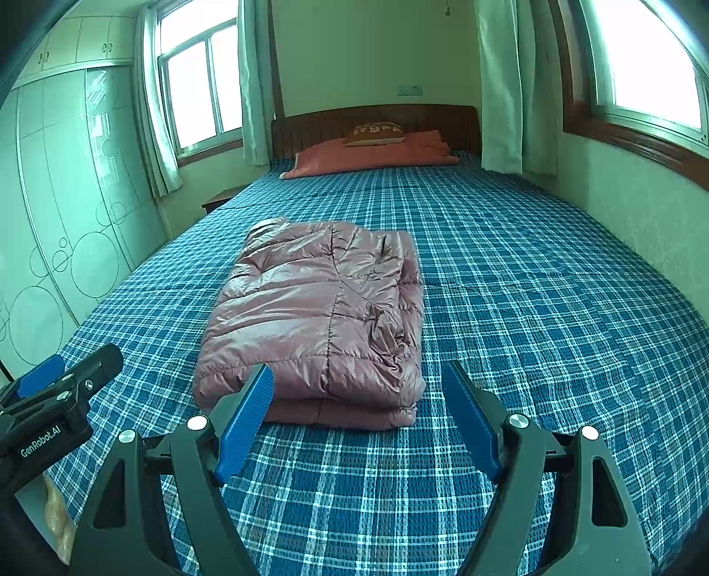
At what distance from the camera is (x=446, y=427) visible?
0.256m

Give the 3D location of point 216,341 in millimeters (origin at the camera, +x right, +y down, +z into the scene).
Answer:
(-176, 54, 305)

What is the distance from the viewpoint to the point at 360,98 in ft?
5.234

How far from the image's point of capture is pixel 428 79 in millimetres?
1472

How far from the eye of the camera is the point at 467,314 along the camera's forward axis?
0.386 metres

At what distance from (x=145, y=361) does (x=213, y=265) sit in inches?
12.22

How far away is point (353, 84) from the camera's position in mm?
1537

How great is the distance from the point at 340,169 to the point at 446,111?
0.964m

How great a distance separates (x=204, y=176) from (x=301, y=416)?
7.874ft

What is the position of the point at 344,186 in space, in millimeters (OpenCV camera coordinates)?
(-59, -462, 1073)

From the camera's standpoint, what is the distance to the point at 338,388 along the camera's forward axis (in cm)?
24.7

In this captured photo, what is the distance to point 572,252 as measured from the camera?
506mm

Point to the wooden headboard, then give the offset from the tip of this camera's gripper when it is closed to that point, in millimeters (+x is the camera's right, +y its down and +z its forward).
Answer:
(436,118), offset (550, -1307, 1462)

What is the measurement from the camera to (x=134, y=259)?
1812 mm

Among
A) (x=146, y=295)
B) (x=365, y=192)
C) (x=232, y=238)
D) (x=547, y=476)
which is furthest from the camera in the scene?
(x=365, y=192)

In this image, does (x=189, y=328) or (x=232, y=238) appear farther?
(x=232, y=238)

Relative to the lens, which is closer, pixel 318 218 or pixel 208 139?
pixel 318 218

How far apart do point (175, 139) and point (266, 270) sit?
255.2cm
